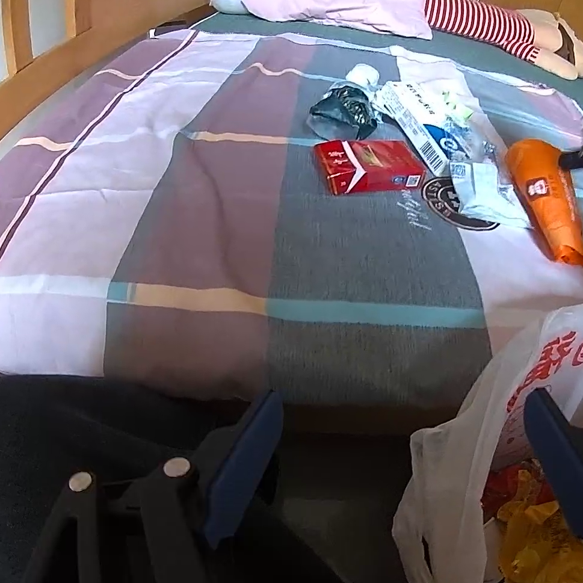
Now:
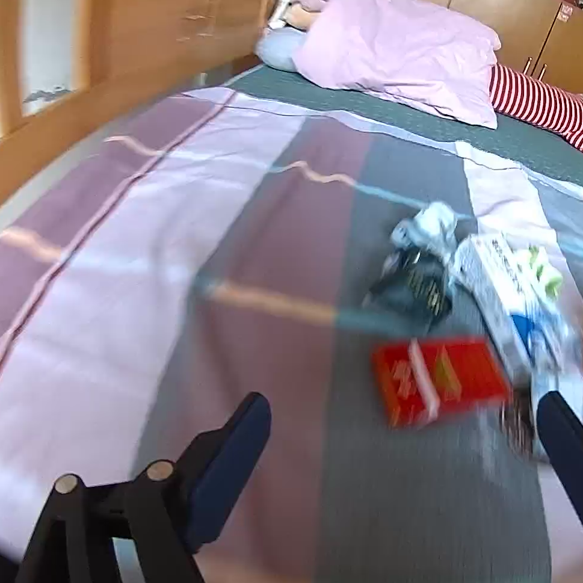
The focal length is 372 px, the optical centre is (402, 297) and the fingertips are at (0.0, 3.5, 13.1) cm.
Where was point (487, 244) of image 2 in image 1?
[403, 86]
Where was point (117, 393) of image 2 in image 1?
[125, 199]
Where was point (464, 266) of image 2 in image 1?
[386, 103]
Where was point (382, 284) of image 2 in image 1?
[318, 105]
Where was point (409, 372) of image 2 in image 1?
[341, 154]
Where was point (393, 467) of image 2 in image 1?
[332, 215]
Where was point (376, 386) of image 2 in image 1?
[319, 172]
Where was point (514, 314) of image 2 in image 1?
[428, 126]
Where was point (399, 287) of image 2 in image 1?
[331, 107]
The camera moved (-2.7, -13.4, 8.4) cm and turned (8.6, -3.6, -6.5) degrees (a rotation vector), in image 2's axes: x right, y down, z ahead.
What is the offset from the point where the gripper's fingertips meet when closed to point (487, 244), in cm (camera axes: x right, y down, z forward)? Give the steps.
Match in image 1: (403, 86)
Lens distortion: too large to triangulate
Depth by eye ≈ 32.9 cm
Right of the camera ≈ 7.8 cm
Down from the camera ≈ -4.8 cm
Offset = (right, down, depth) - fingertips = (7.8, -4.8, 32.9) - (0.0, 3.5, 13.1) = (7.8, -8.3, 19.8) cm
Is that point where the fingertips would close? no
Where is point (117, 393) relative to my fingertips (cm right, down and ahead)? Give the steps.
Match in image 1: (125, 199)
Lens distortion: too large to triangulate
Depth by eye ≈ 18.6 cm
Right of the camera ≈ -18.9 cm
Down from the camera ≈ 6.4 cm
Offset = (right, down, depth) - fingertips = (-18.9, 6.4, 18.6) - (0.0, 3.5, 13.1) = (-18.9, 2.9, 5.5) cm
Is that point where the fingertips would close? no
